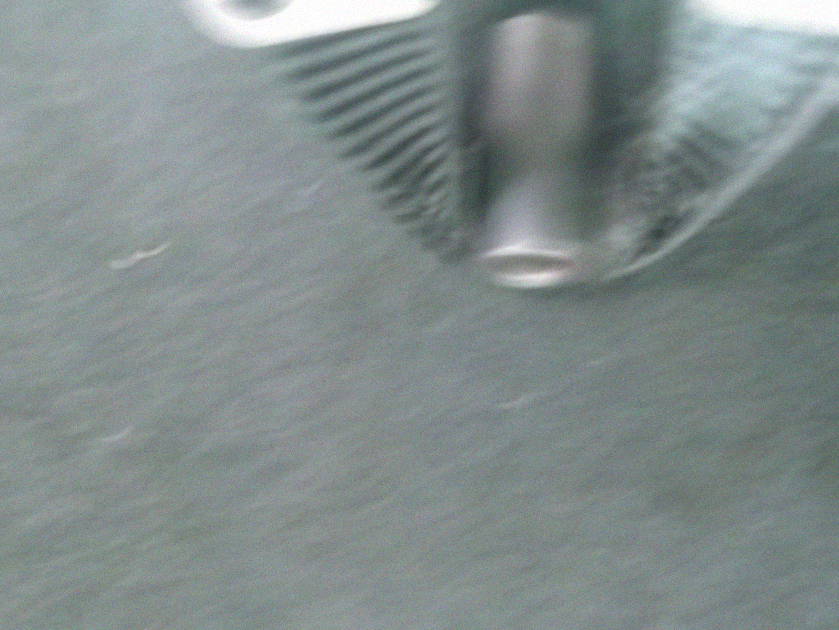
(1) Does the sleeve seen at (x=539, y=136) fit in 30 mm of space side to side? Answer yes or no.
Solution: yes
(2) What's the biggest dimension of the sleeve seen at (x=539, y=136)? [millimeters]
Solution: approximately 37 mm
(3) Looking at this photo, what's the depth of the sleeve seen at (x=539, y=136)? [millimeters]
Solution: approximately 110 mm
